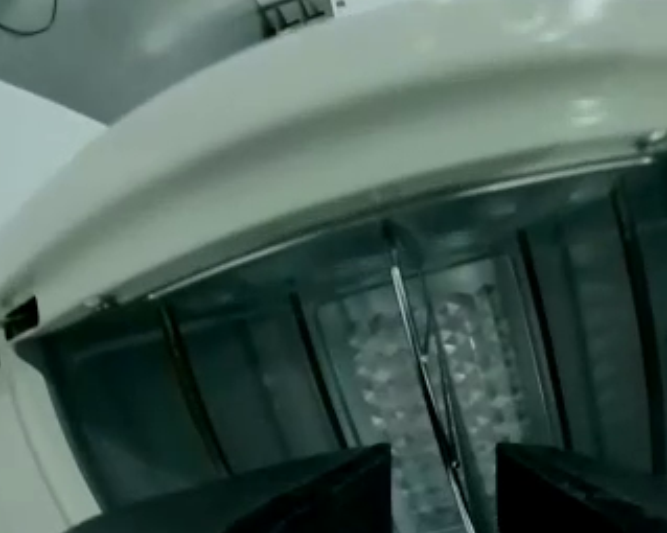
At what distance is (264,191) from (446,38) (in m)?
0.04

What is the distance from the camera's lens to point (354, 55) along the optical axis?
0.04 meters

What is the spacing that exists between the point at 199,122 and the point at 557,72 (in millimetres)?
55

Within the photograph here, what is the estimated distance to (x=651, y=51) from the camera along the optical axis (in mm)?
29

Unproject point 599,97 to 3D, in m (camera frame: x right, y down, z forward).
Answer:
(0.039, -0.029, 0.035)

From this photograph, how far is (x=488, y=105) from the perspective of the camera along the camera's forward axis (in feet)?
0.13

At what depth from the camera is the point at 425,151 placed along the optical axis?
55 millimetres

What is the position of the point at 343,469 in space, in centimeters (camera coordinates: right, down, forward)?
(0.0, 5.5, 7.8)

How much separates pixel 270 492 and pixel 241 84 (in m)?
0.08

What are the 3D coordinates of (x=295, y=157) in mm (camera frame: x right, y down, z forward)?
(-6, -16, 49)

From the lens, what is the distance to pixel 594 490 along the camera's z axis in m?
0.04

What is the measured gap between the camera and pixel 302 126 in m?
0.05

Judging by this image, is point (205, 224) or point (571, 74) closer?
point (571, 74)

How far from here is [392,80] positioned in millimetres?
42

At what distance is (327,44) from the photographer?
43 millimetres

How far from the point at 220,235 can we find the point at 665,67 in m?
0.09

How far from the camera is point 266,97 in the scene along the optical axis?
1.85 inches

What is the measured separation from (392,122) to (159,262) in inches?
2.16

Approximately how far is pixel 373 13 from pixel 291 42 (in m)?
0.01
